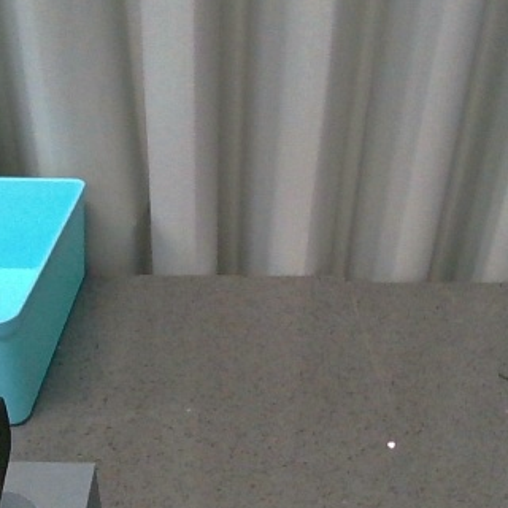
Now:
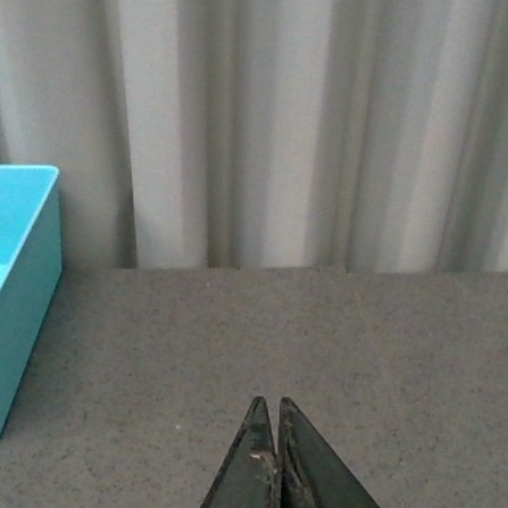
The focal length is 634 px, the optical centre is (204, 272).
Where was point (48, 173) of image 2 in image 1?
[75, 186]
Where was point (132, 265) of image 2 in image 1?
[148, 272]
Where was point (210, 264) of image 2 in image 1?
[219, 272]
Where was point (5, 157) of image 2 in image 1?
[35, 172]
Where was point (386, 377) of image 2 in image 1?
[378, 371]
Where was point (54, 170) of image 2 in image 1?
[80, 183]
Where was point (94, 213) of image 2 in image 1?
[114, 224]
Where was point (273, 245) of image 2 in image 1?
[278, 255]
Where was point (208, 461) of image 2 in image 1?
[216, 439]
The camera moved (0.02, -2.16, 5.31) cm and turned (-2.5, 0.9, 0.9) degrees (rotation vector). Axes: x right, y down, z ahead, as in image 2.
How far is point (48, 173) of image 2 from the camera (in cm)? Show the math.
Same point in image 1: (75, 186)
Lens distortion: small
Corrected for the turn = (75, 186) rotated by (2.5, -0.9, -0.9) degrees = (62, 159)
Disparity in x = 62 − 48 = 14 px
Pixels from centre = 62 − 204 = -142 px
Depth = (focal length × move right − pixels from centre × move ahead) ÷ disparity = (634 × 0.02 − (-142) × 5.31) ÷ 14 = (12.68 − (-754.02)) ÷ 14 = 766.7 ÷ 14 = 54.8 cm
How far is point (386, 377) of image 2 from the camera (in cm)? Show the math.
Same point in image 1: (378, 371)
Lens distortion: small
Corrected for the turn = (378, 371) rotated by (2.5, -0.9, -0.9) degrees = (368, 340)
Disparity in y = 340 − 377 = -37 px
Pixels from centre = 340 − 272 = 68 px
Depth = (focal length × move down − pixels from centre × move ahead) ÷ disparity = (634 × (-2.16) − 68 × 5.31) ÷ (-37) = (-1369.44 − 361.08) ÷ (-37) = -1730.52 ÷ (-37) = 46.8 cm
